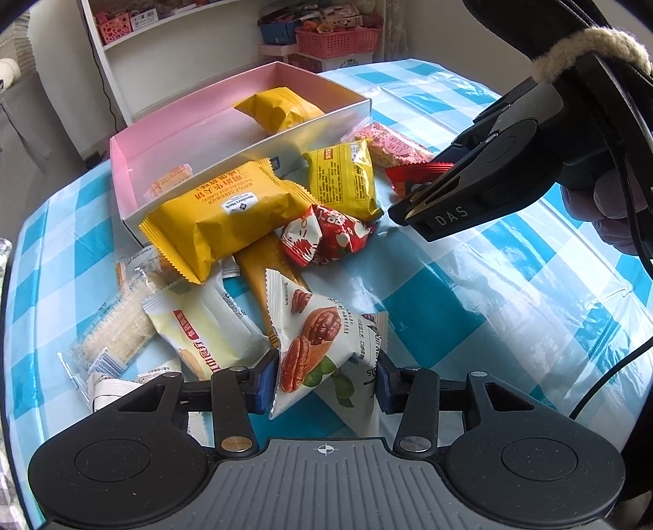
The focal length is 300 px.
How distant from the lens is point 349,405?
133 millimetres

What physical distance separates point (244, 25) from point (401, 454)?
1420 mm

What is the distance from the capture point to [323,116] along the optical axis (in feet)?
0.788

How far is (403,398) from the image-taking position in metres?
0.095

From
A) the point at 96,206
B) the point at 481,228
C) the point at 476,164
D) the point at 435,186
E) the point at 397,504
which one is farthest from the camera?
the point at 96,206

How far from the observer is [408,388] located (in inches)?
3.83

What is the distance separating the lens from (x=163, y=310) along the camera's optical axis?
18.2 centimetres

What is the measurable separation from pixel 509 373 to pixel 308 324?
0.131 meters

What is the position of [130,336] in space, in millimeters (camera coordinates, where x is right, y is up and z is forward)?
(-133, -37, 174)

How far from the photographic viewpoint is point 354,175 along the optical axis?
22.1cm

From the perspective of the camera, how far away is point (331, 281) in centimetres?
20.4

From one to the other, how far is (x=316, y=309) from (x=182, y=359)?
97 millimetres

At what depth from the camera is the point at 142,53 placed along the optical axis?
28.72 inches

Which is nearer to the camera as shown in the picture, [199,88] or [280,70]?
[280,70]

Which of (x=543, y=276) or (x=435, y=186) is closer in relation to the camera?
(x=435, y=186)

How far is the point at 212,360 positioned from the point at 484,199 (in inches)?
6.49

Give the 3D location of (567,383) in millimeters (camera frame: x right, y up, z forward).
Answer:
(162, -68, 150)

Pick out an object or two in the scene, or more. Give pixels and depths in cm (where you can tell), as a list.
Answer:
- white pecan packet (317, 346): 12.2 cm
- small orange biscuit pack (172, 181)
- pink-lined box (122, 162)
- flat yellow packet (343, 179): 22.0 cm
- large yellow waffle packet (220, 214): 17.3 cm
